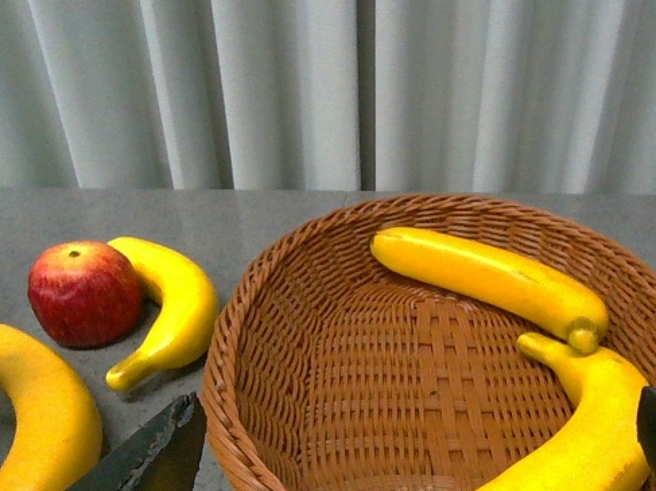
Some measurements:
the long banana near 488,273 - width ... 4 centimeters
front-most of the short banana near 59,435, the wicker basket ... the short banana
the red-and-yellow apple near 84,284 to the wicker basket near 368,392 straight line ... 20 centimeters
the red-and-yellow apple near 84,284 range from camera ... 35 centimeters
